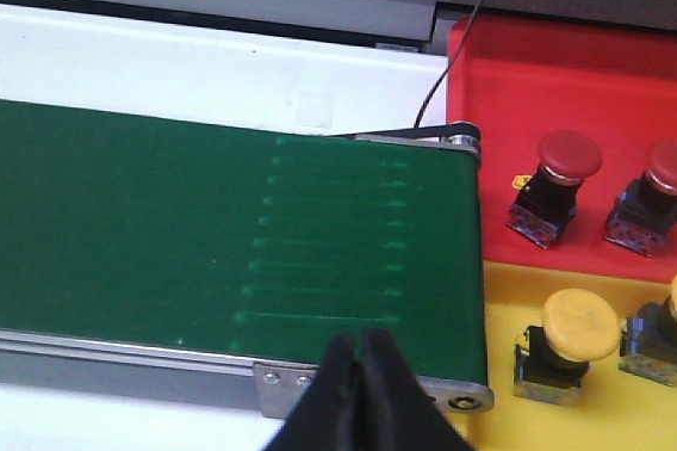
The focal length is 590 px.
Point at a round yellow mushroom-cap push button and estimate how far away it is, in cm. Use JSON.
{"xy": [579, 321], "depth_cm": 28.8}
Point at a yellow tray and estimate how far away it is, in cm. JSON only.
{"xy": [646, 448], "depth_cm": 32.8}
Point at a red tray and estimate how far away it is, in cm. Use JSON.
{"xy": [529, 78], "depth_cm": 51.6}
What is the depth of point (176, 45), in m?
0.515
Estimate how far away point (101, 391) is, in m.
0.334
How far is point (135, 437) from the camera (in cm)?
31.9
